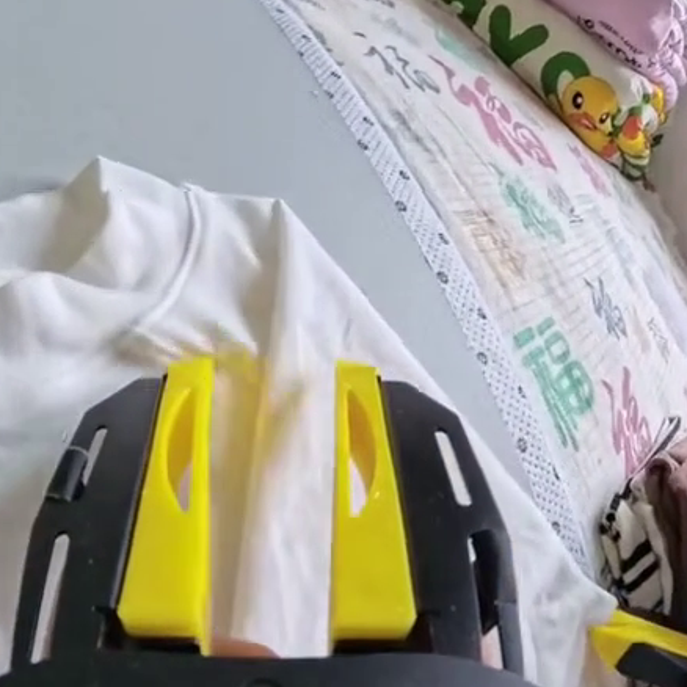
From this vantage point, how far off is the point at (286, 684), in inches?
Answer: around 2 in
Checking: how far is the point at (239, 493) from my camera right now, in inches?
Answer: around 6 in
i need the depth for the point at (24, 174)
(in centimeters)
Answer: around 18 cm
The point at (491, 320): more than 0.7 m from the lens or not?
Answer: no
